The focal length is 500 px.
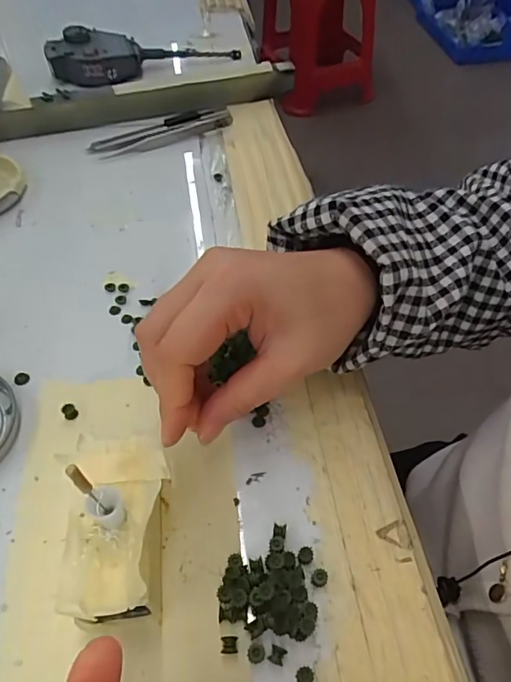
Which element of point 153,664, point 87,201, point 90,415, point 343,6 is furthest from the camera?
point 343,6

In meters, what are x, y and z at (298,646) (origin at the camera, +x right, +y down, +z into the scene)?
(0.019, 0.136, 0.209)

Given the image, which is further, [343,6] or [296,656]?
[343,6]

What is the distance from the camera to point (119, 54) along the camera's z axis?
53.5cm

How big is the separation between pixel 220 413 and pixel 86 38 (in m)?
0.459

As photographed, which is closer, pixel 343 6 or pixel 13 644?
pixel 13 644

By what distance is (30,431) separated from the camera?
0.285m

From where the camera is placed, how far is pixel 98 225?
0.403 meters

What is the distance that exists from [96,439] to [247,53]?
493 mm

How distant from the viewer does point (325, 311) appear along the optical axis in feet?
0.786

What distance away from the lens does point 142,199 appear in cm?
42.4

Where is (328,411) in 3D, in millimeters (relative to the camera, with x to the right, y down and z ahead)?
(43, 42, 289)

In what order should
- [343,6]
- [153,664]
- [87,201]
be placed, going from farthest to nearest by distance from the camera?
[343,6] > [87,201] > [153,664]

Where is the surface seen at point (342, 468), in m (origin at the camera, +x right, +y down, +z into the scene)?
(0.048, 0.070, 0.266)

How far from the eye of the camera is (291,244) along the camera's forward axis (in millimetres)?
292

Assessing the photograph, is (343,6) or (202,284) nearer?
(202,284)

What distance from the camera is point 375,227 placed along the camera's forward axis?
0.244 metres

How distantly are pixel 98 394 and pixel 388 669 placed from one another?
0.211 meters

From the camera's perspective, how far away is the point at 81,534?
21.4 cm

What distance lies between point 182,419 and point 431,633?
0.491ft

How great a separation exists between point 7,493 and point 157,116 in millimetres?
369

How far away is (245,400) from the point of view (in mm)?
243

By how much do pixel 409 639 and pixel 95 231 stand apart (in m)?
0.343
